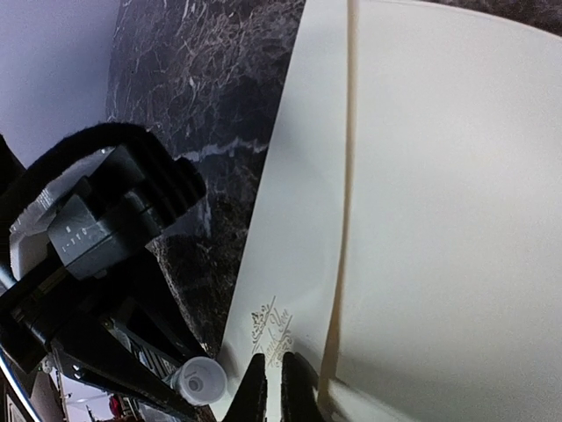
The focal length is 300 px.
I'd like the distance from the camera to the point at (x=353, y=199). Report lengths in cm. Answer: Close to 7.2 cm.
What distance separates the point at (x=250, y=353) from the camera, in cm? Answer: 11.8 cm, roughly.
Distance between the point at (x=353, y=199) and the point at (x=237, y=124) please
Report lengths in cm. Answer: It's about 6.0 cm.
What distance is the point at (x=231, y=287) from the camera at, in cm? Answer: That's 12.7 cm.
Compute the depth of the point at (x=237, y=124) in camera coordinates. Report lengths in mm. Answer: Roughly 112 mm from the viewpoint.
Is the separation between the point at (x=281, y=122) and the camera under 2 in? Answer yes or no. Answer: No
